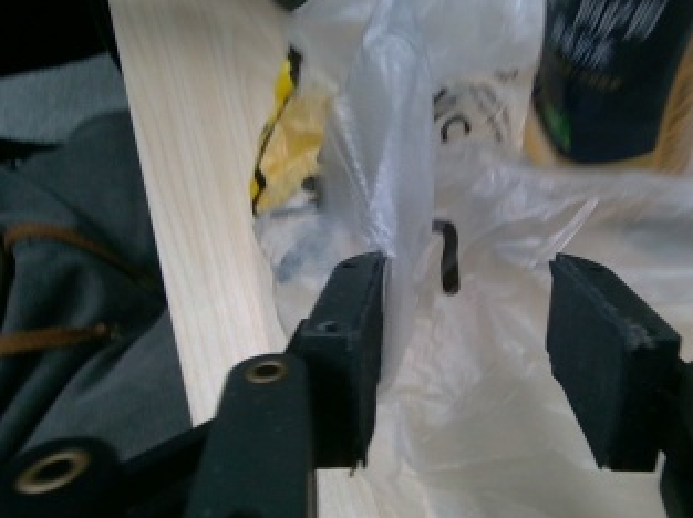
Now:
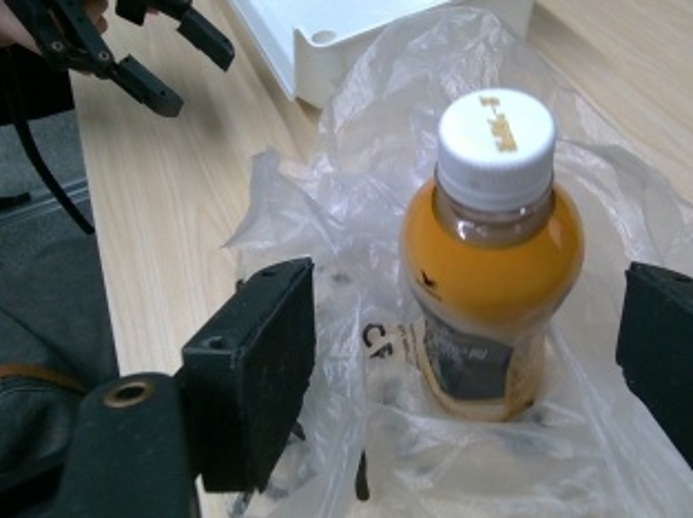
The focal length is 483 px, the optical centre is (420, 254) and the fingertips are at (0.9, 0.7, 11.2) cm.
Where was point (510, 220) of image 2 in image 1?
out of view
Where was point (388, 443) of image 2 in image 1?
[483, 207]
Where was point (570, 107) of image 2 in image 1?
out of view
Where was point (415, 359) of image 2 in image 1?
[508, 135]
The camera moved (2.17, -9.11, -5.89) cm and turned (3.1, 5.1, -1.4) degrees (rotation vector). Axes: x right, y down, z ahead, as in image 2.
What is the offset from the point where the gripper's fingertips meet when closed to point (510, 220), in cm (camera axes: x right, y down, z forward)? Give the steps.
Same point in image 1: out of view, so can't triangulate
Depth: about 12.9 cm
Right of the camera = (x - centre x) * depth / focal length = (510 - 420) * 12.9 / 483 = 2.4 cm
Down from the camera = (y - centre y) * depth / focal length = (220 - 254) * 12.9 / 483 = -0.9 cm
Offset = (right, down, depth) - fingertips = (2.4, -0.9, 12.9) - (0.9, 0.7, 11.2) = (1.5, -1.6, 1.7) cm
Is that point where the fingertips would close? no
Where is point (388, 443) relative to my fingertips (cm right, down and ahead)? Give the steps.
Same point in image 1: (483, 207)
Lens distortion: small
Without the rotation = (483, 207) rotated by (-3.1, -5.1, 1.4) degrees = (440, 235)
Shift in y = 235 - 443 = -208 px
Pixels from centre = 235 - 254 = -19 px
Depth = (focal length * move down - pixels from centre * move ahead) / shift = (483 * (-9.11) - (-19) * (-5.89)) / (-208) = (-4400.13 - 111.91) / (-208) = -4512.04 / (-208) = 21.7 cm
Right of the camera = (x - centre x) * depth / focal length = (388 - 420) * 21.7 / 483 = -1.4 cm
Down from the camera = (y - centre y) * depth / focal length = (443 - 254) * 21.7 / 483 = 8.5 cm
Offset = (right, down, depth) - fingertips = (-1.4, 8.5, 21.7) - (0.9, 0.7, 11.2) = (-2.3, 7.8, 10.5) cm
Is that point where the fingertips would close? no
